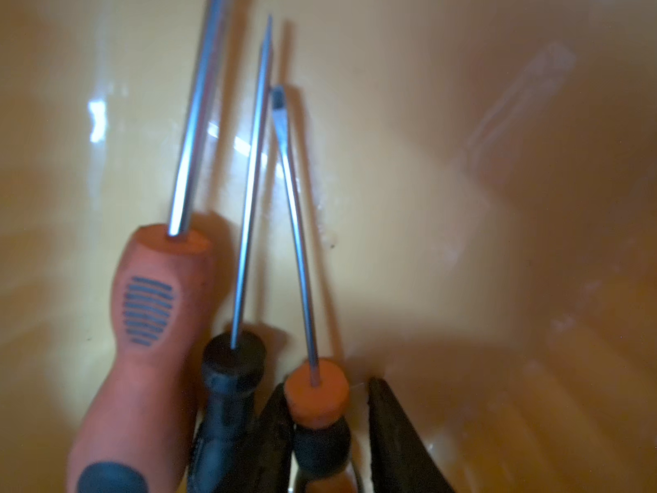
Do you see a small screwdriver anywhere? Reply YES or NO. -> YES
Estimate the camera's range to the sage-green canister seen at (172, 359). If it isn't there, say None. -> None
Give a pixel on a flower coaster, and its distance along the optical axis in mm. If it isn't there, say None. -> None
